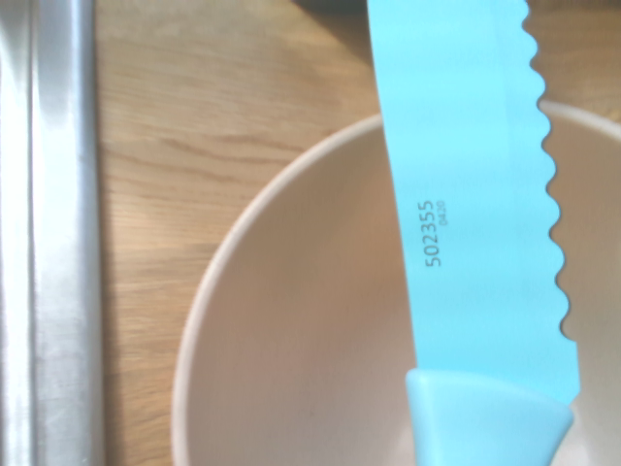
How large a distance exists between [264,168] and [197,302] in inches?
4.37

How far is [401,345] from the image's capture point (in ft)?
0.848

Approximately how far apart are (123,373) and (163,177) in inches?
3.45

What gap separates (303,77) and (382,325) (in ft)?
0.404

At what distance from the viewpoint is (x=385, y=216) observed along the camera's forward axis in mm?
230

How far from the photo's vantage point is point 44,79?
268mm

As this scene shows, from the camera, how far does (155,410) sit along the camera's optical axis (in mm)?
252

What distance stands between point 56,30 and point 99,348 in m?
0.147

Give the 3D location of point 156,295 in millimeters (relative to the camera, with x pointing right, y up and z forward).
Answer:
(-68, -30, 259)

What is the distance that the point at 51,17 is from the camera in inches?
10.84

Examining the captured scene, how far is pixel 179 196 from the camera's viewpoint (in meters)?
0.268

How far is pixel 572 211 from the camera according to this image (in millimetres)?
231

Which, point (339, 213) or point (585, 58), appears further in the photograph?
point (585, 58)

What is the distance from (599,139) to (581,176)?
0.019 metres

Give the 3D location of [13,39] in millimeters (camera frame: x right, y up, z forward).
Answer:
(-136, 86, 271)

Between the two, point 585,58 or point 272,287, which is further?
point 585,58

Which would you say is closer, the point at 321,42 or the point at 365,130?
the point at 365,130

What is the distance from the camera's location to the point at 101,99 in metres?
0.274

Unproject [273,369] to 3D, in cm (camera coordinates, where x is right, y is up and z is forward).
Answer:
(-1.5, -5.4, 22.5)

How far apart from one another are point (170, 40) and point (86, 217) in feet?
0.307

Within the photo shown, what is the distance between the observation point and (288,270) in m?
0.216
